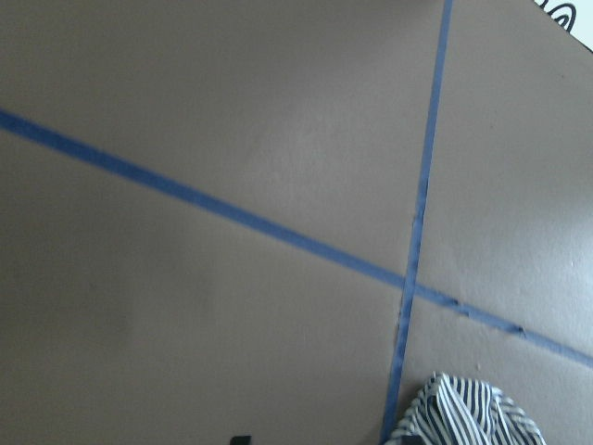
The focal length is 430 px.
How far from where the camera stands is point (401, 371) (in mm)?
296

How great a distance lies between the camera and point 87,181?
22.5 centimetres

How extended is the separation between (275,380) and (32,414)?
0.401 ft

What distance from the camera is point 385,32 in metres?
0.365

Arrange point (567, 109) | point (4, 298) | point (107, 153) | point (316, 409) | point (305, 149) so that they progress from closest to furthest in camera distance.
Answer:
point (4, 298) → point (107, 153) → point (316, 409) → point (305, 149) → point (567, 109)

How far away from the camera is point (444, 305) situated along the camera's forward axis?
1.072ft

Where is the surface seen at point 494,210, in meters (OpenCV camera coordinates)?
(0.175, -0.013, 0.383)

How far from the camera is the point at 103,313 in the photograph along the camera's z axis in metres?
0.216

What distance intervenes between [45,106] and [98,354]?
0.428ft

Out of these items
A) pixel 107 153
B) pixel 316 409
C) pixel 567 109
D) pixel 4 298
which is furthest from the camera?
pixel 567 109

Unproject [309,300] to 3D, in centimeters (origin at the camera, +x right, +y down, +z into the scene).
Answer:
(0.8, 4.8, 27.4)

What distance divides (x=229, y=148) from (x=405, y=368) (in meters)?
0.190

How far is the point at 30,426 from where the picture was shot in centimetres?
19.2

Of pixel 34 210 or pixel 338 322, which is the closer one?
pixel 34 210

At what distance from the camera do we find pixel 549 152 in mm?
449

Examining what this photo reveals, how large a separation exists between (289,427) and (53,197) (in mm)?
180

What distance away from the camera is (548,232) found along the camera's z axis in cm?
41.7

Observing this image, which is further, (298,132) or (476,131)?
(476,131)

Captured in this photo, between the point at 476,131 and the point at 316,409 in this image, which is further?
the point at 476,131

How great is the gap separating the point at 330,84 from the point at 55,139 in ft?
0.621

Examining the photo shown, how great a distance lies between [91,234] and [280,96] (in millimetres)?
152

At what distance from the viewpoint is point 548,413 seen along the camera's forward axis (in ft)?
1.183

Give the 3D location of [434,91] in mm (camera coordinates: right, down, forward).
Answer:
(120, -117, 378)
